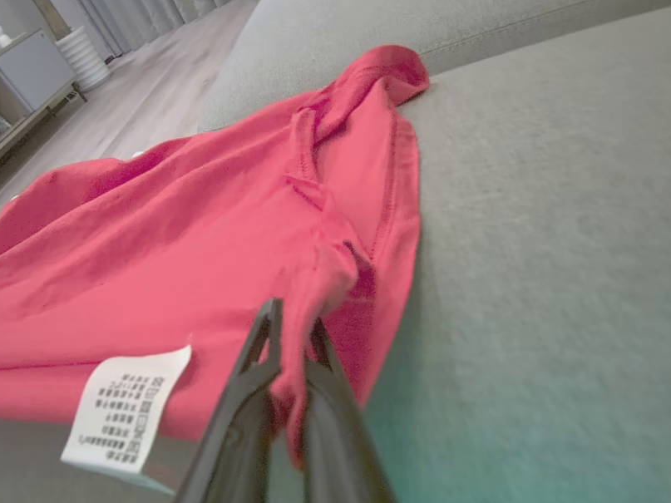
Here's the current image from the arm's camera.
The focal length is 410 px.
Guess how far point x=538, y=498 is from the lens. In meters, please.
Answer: It's roughly 0.102 m from the lens.
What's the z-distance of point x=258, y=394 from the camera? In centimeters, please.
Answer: Around 7.2 cm.
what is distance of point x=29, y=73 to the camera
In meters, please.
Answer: 2.215 m.
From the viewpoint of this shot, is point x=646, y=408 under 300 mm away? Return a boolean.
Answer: True
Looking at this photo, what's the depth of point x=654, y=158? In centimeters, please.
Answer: About 16.8 cm.
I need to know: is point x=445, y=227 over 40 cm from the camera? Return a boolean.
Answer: False
